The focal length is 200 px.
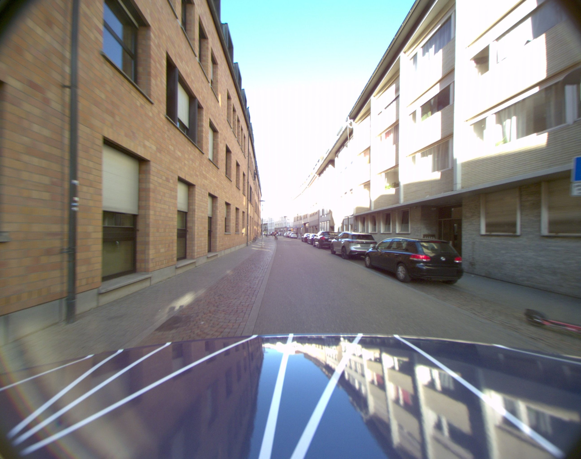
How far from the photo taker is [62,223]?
349cm

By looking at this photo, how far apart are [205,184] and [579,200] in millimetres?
11253

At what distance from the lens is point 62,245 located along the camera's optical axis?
3.47m

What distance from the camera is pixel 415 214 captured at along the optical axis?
446 inches

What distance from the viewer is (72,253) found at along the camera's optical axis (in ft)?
11.8

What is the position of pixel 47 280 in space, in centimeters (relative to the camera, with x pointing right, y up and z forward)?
(-393, -78, 328)

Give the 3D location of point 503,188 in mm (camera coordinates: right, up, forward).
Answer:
(6350, 1285, 6109)

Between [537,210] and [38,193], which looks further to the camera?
[537,210]

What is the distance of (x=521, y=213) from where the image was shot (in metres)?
6.27

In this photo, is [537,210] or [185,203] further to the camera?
[185,203]

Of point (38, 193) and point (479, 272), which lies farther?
point (479, 272)

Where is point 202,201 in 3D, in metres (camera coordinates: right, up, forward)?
(-4.13, 1.41, 9.44)

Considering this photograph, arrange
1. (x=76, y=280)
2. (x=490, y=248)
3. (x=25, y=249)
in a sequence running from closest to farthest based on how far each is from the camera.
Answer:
(x=25, y=249), (x=76, y=280), (x=490, y=248)

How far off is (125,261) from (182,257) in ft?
9.82

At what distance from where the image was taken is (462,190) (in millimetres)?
7628

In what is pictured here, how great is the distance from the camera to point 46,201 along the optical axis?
3261 millimetres

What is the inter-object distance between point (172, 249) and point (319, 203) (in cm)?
3079

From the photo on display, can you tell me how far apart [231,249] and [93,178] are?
11115 mm

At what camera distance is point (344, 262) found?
11292 mm

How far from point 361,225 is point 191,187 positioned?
14268 millimetres

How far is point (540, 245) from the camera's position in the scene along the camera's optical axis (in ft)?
19.0

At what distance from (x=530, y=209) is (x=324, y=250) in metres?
12.7

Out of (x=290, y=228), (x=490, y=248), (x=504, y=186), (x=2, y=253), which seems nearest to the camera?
(x=2, y=253)
